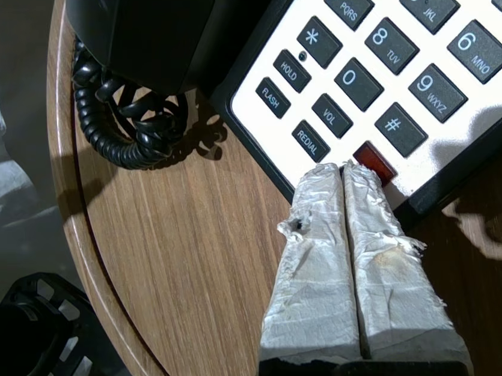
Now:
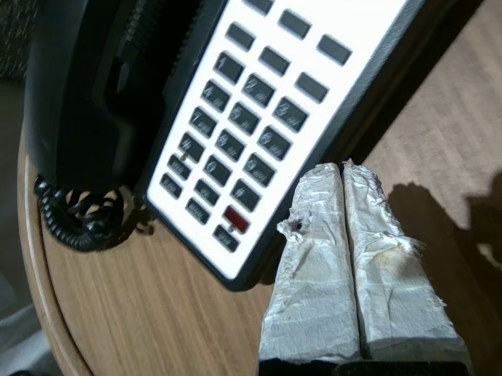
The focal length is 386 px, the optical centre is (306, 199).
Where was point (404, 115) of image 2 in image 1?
out of view
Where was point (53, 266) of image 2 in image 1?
[85, 178]
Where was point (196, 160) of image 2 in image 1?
[324, 62]
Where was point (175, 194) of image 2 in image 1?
[277, 112]
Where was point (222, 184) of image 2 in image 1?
[364, 106]
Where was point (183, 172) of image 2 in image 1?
[297, 80]
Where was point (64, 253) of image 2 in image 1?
[100, 165]
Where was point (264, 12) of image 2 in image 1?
out of view
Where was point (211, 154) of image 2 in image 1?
[355, 56]
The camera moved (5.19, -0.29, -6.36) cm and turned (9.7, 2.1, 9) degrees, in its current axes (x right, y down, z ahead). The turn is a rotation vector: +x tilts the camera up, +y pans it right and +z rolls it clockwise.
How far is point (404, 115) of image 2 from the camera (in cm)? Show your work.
In image 1: out of view, so can't triangulate
Depth: about 19.2 cm
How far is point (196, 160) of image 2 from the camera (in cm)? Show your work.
In image 1: (324, 62)
Lens distortion: small
With the camera's turn undone = (324, 62) rotated by (-9.7, -2.1, -9) degrees = (294, 132)
Shift in x = 294 - 196 = 98 px
Pixels from centre = 294 - 306 = -12 px
Depth = (focal length * move right - pixels from centre * move ahead) / shift = (386 * 5.19 - (-12) * (-6.36)) / 98 = (2003.34 - 76.32) / 98 = 1927.02 / 98 = 19.7 cm
